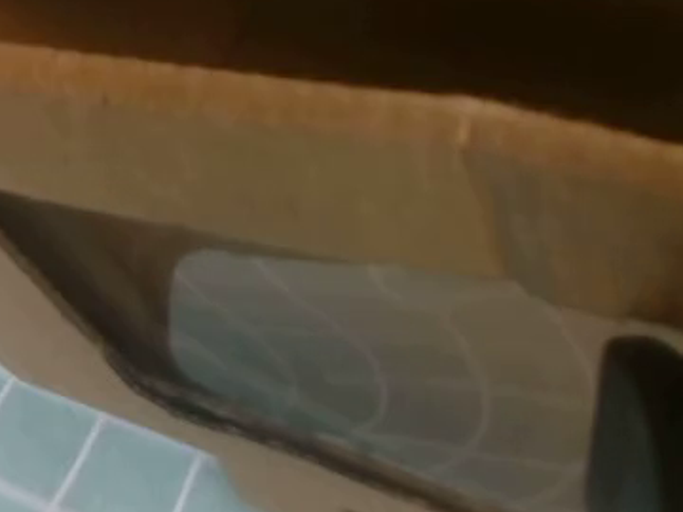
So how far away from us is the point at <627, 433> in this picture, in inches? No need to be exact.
4 inches or so.
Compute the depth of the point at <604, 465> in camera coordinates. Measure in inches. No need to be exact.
Somewhere near 5 inches.
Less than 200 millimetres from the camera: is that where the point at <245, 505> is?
Nope
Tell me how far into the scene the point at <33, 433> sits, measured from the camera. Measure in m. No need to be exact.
Somewhere near 0.46 metres.
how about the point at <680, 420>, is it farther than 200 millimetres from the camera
Nope
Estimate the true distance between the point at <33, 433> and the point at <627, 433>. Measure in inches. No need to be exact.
Estimated: 15 inches.
